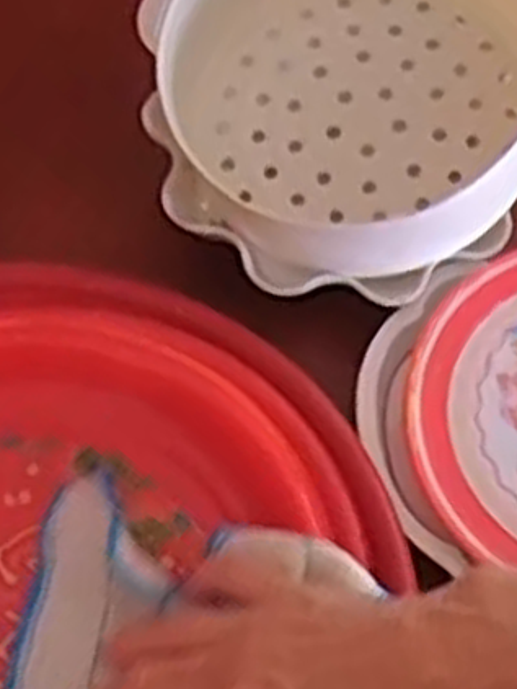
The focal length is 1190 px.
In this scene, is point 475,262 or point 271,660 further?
point 475,262

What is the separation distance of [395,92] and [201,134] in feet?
0.304

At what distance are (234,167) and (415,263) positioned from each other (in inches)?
4.04

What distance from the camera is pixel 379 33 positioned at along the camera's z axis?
0.587 metres

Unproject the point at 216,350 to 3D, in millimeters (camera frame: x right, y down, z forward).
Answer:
(-18, 3, 512)

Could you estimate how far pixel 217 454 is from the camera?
49.5 centimetres

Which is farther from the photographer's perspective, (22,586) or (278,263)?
(278,263)

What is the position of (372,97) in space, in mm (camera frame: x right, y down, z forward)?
(54, -114, 571)

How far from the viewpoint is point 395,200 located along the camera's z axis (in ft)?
1.790

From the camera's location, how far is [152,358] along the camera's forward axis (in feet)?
1.646

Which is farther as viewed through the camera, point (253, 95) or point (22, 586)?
point (253, 95)

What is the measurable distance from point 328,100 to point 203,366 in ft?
0.494

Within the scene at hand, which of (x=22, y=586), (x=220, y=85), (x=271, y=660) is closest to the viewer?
(x=271, y=660)

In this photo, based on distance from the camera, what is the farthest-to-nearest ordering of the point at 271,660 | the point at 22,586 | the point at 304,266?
the point at 304,266
the point at 22,586
the point at 271,660

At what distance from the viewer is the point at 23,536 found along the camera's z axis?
0.489 metres

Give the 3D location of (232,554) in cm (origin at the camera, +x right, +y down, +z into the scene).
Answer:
(-1.0, 8.1, 45.7)

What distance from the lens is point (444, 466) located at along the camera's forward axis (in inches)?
19.11

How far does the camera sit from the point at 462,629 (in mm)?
359

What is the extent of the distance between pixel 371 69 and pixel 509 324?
14.3cm

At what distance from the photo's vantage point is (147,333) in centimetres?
51.0

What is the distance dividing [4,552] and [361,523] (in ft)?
0.475

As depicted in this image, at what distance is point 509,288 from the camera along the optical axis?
0.527 meters

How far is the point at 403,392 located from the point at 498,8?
0.644 ft
